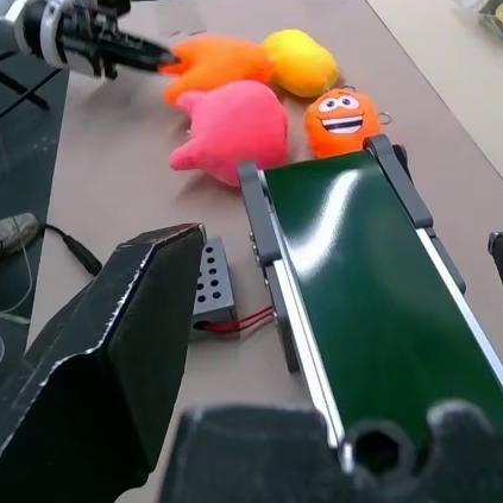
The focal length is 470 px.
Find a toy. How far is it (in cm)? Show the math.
Pixel: (240, 117)
Edges: (191, 127), (286, 138)
Apparent size = sqrt((286 - 191)^2 + (138 - 127)^2) = 96 px
Real size: about 8.2 cm
Depth = focal length * real size / apparent size = 470 * 8.2 / 96 = 40.1 cm
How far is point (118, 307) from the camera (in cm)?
6.3
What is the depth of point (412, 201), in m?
0.315
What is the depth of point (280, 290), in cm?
27.1
